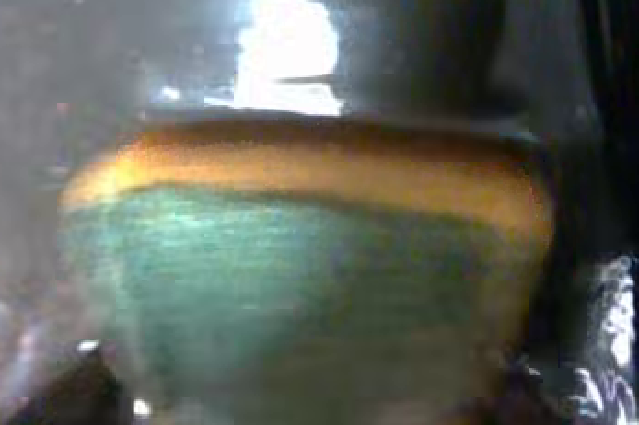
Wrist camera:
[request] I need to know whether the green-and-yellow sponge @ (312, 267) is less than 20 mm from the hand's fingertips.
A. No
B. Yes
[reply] A. No
